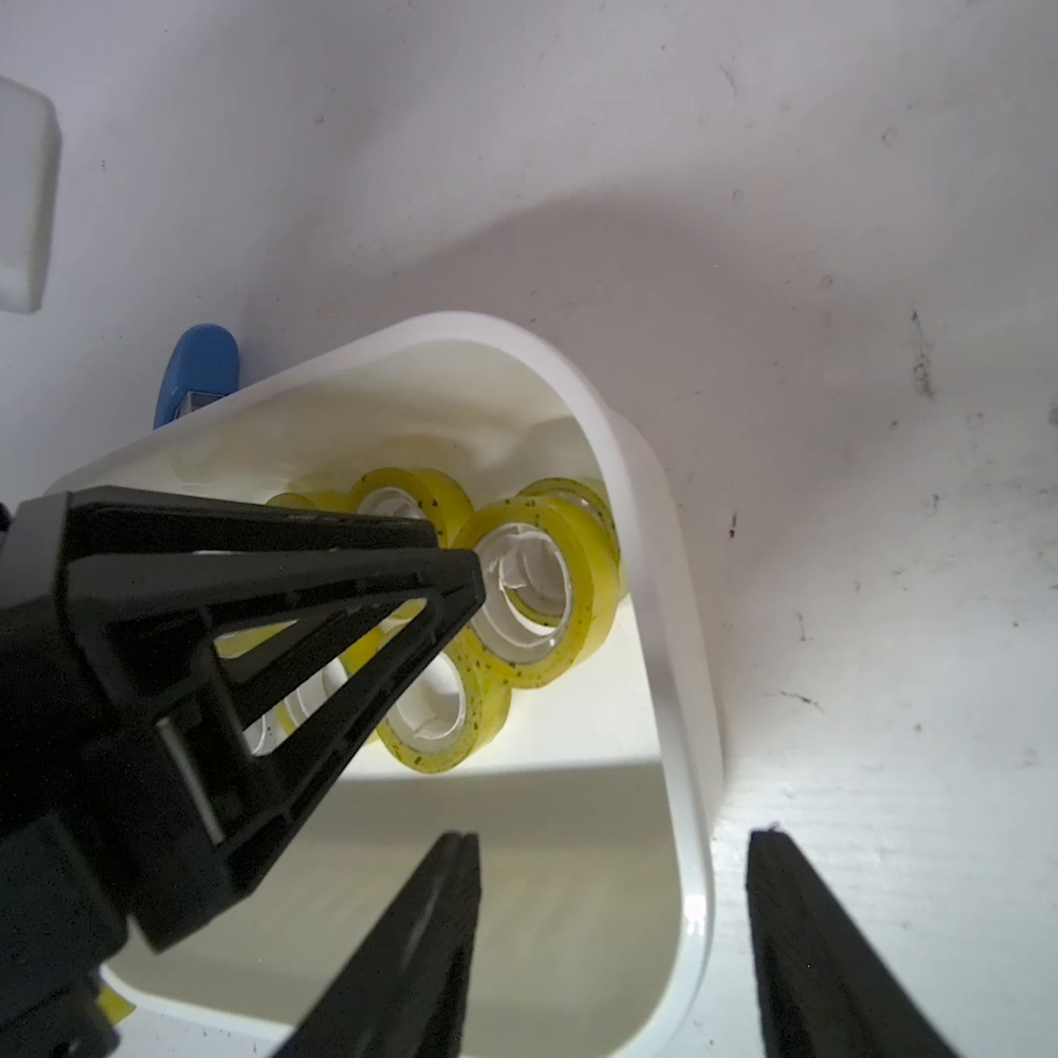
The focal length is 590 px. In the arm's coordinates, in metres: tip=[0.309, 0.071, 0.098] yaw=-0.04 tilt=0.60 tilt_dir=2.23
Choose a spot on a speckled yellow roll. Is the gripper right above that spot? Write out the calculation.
Speckled yellow roll: pixel (531, 655)
Where the gripper would land: (728, 702)
Gap right in the image ≈ -0.050 m
Gap up in the image ≈ 0.014 m
Image right, in the arm's axes = (cos(yaw), sin(yaw)) = (cos(-0.04), sin(-0.04)) = (0.999, -0.040)
Image up, in the arm's axes = (-sin(yaw), cos(yaw)) = (0.040, 0.999)
Move = gap right * image right + gap up * image up = -0.050 * (0.999, -0.040) + 0.014 * (0.040, 0.999) = (-0.049, 0.016) m
New position = tip + move = (0.309, 0.071) + (-0.049, 0.016) = (0.260, 0.087) m
Distance to move = sqrt((-0.049)^2 + 0.016^2) = 0.052 m
Lined up (within 0.02 m)? 0.052 >= 0.02, so no
